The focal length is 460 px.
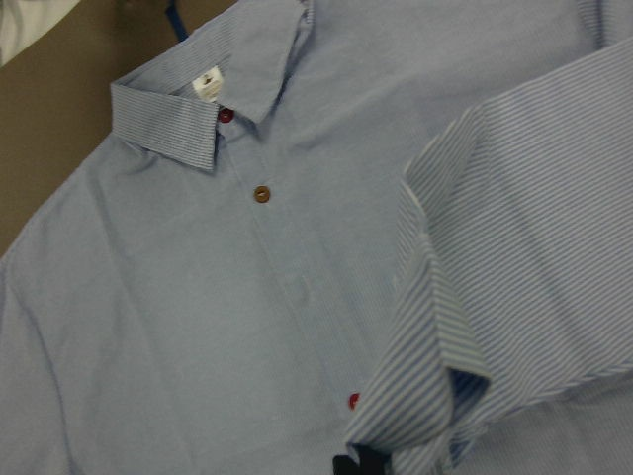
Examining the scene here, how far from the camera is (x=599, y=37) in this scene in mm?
287

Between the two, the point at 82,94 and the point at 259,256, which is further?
the point at 82,94

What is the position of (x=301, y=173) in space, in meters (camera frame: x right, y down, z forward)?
(-0.013, -0.047, 0.347)

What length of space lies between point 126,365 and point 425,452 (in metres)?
0.305

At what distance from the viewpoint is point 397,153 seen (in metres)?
0.324

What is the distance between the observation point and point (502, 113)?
272 mm

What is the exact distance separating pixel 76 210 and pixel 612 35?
43.4cm

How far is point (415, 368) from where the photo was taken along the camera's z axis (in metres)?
0.155

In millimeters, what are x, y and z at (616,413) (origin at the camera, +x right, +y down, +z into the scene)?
(178, 105, 270)

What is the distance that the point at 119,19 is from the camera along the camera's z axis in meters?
0.406

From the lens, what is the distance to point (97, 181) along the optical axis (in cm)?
40.6

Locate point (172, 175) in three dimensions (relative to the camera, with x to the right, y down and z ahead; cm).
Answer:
(-12.1, -5.1, 38.3)

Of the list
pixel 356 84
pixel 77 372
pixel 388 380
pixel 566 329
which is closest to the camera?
pixel 388 380

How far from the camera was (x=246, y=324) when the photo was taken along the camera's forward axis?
351mm

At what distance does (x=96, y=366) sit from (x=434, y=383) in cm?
34.2

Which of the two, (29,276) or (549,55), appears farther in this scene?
(29,276)

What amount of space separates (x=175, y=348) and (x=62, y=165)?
7.96 inches

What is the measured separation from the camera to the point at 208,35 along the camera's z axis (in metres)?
0.377

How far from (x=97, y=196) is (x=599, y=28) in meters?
0.403

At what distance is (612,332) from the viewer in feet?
0.808

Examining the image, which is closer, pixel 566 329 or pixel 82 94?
pixel 566 329

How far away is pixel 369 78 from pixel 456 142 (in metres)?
0.108

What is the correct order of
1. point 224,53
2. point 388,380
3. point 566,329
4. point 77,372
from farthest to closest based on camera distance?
point 77,372 > point 224,53 > point 566,329 > point 388,380
